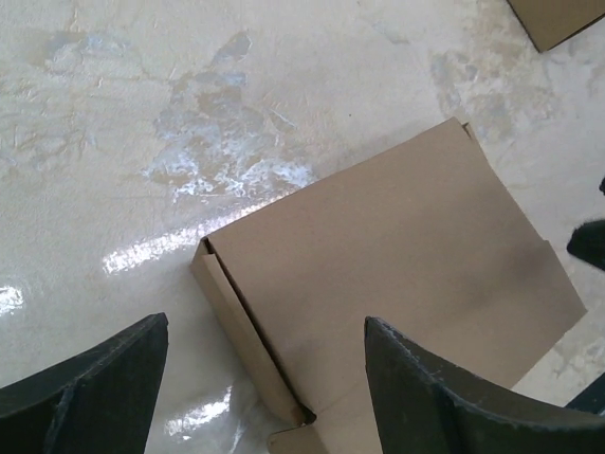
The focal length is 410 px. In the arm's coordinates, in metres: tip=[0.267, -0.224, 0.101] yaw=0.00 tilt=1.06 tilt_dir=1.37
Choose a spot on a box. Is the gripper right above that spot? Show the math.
Box: at (413, 237)
Going straight down, the gripper lands at: (237, 327)
Offset right in the picture ≈ 0.090 m
Offset up in the picture ≈ 0.047 m
Picture right, in the arm's axes = (cos(yaw), sin(yaw)) = (cos(0.00), sin(0.00)) = (1.000, 0.000)
Picture up, in the arm's axes = (-sin(yaw), cos(yaw)) = (0.000, 1.000)
Move = offset right × picture right + offset up × picture up = 0.090 × (1.000, 0.000) + 0.047 × (0.000, 1.000) = (0.090, 0.047) m
Target = tip + move = (0.267, -0.224) + (0.090, 0.047) = (0.357, -0.177) m
Length of the move = √(0.090² + 0.047²) = 0.102 m
Lined up (within 0.02 m)? 0.102 ≥ 0.02, so no
